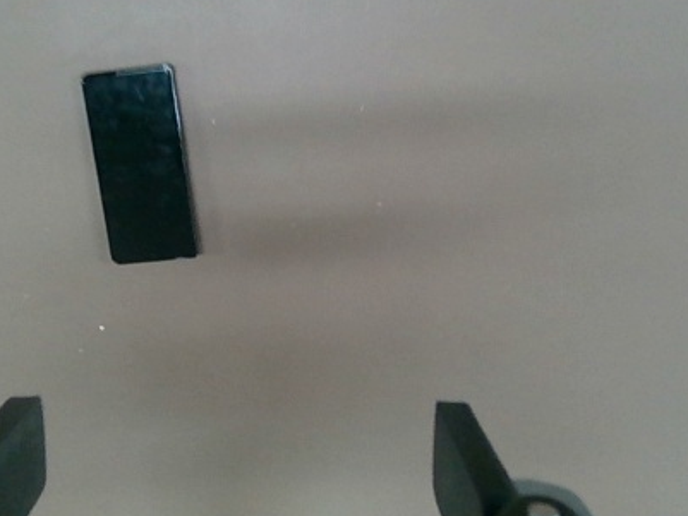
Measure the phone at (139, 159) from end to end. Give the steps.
Actual span ~ 15.6 cm
Endpoints: (126, 68), (155, 260)
Span in the image = sqrt((155 - 126)**2 + (260 - 68)**2) = 194 px
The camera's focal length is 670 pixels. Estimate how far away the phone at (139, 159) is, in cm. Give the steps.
Distance from the camera = focal length * actual span / span in the image = 670 * 15.6 / 194 = 53.9 cm
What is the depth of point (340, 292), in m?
0.559
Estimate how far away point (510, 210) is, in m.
0.543
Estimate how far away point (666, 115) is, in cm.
52.4
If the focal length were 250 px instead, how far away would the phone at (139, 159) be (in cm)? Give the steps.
Distance from the camera = focal length * actual span / span in the image = 250 * 15.6 / 194 = 20.1 cm
